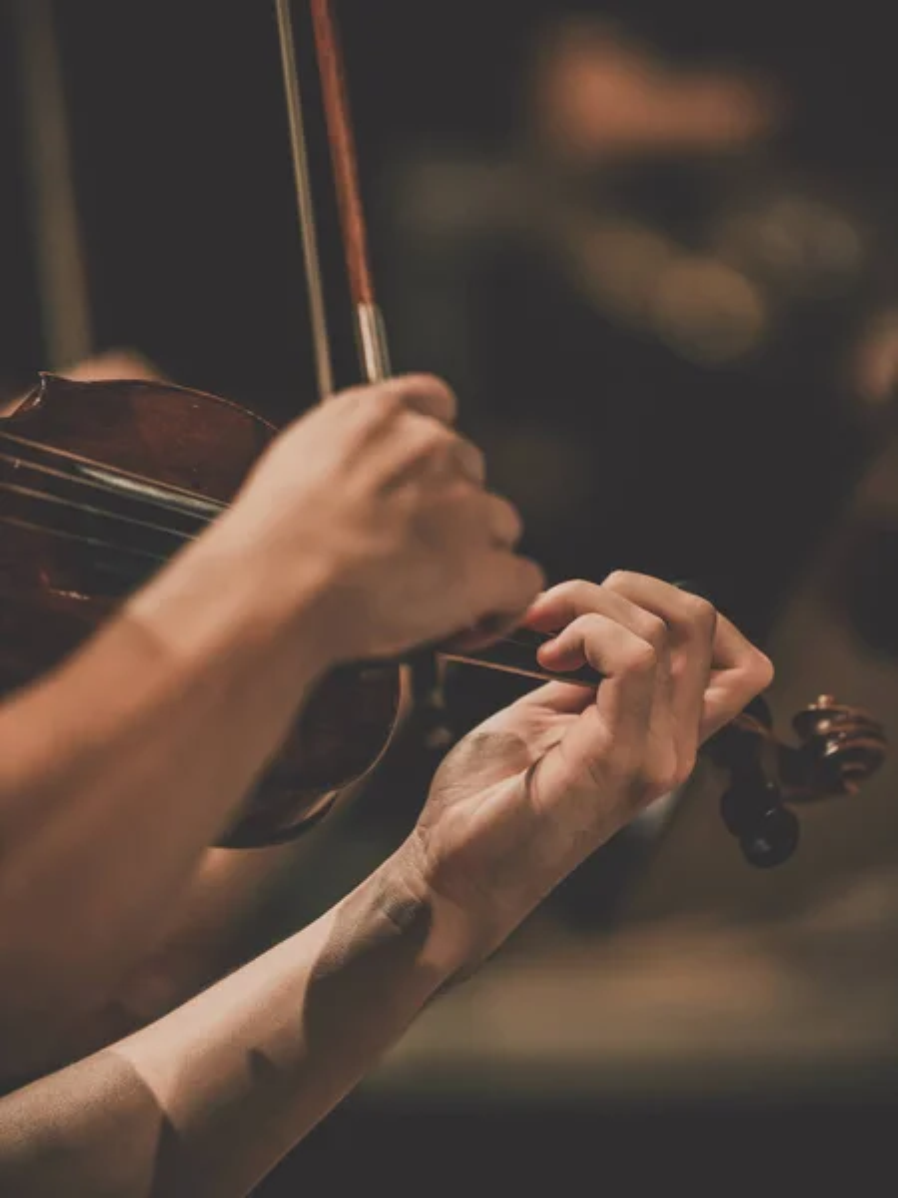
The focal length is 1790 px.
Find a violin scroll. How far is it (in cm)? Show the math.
Pixel: (791, 771)
Endpoints: (725, 823), (867, 713)
Span in the image = sqrt((867 - 725)**2 + (823 - 713)**2) = 180 px
Physical span ~ 6.6 cm
Distance = focal length * physical span / span in the image = 1790 * 6.6 / 180 = 65.6 cm
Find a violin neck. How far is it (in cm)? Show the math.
Pixel: (523, 659)
Endpoints: (442, 649), (601, 677)
Span in the image = sqrt((601 - 442)**2 + (677 - 649)**2) = 161 px
Physical span ~ 5.2 cm
Distance = focal length * physical span / span in the image = 1790 * 5.2 / 161 = 57.8 cm
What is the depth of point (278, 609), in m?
0.45
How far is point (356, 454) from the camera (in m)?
0.47
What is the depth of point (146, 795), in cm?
43.2
